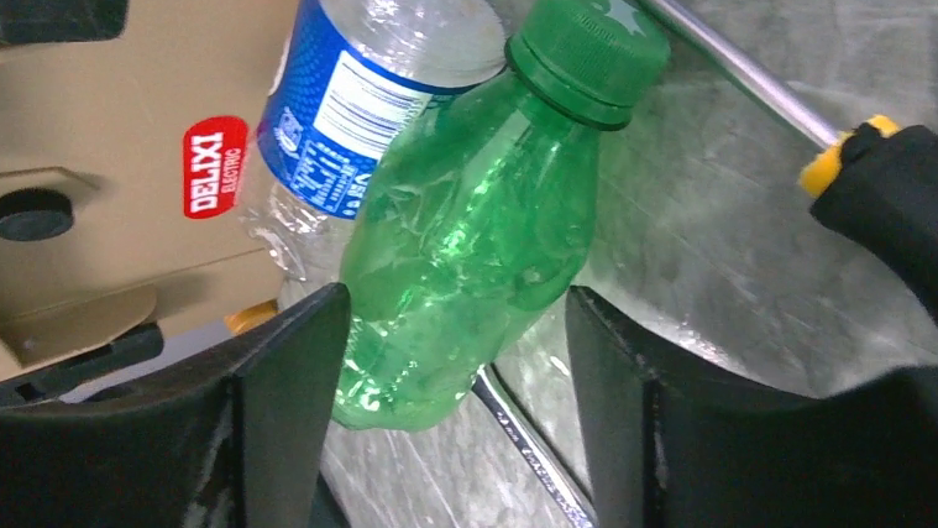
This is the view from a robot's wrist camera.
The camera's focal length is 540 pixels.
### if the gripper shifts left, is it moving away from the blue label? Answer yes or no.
No.

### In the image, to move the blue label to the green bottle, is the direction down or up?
down

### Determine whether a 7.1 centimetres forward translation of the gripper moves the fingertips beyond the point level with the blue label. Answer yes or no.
Yes.

